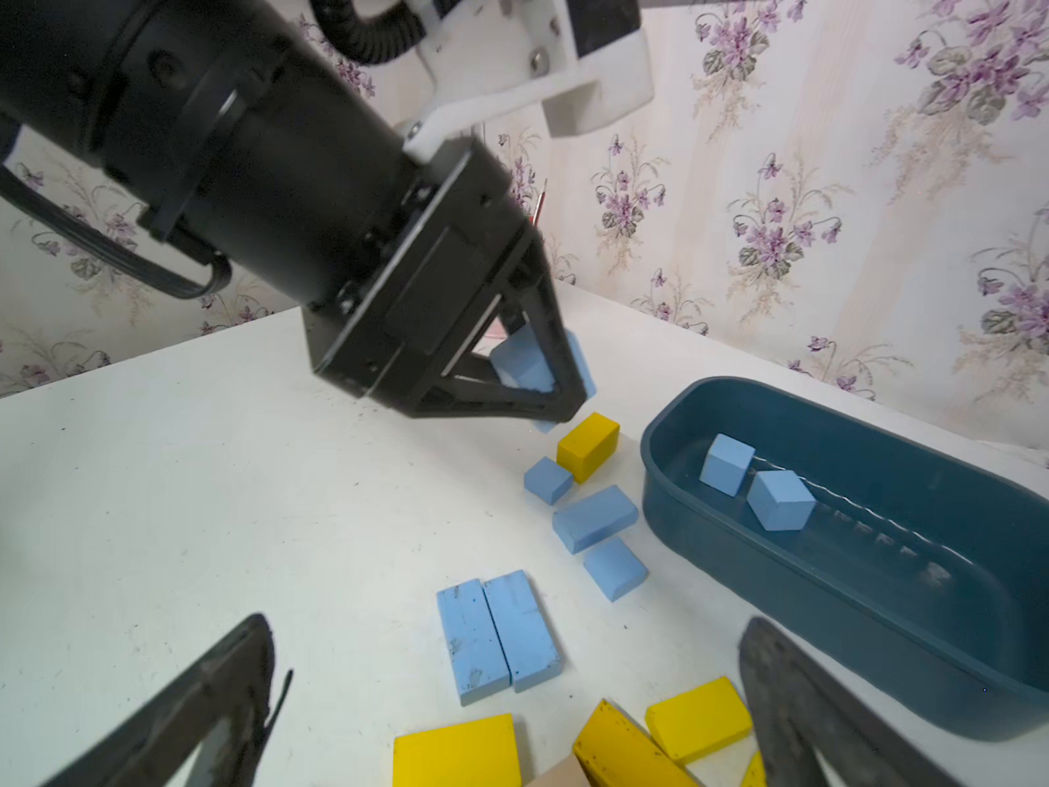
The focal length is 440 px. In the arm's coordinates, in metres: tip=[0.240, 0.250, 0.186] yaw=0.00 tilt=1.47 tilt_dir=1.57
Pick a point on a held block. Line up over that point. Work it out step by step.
Held block: pixel (518, 364)
Spot straight below the gripper: below the image
Gap right in the image ≈ 0.002 m
Gap up in the image ≈ 0.084 m
Image right, in the arm's axes = (cos(yaw), sin(yaw)) = (cos(0.00), sin(0.00)) = (1.000, 0.000)
Image up, in the arm's axes = (-sin(yaw), cos(yaw)) = (0.000, 1.000)
Move = gap right * image right + gap up * image up = 0.002 * (1.000, 0.000) + 0.084 * (0.000, 1.000) = (0.002, 0.084) m
New position = tip + move = (0.240, 0.250) + (0.002, 0.084) = (0.242, 0.334) m
Length of the move = sqrt(0.002^2 + 0.084^2) = 0.084 m
Lined up before moving (within 0.02 m)? 0.084 >= 0.02, so no
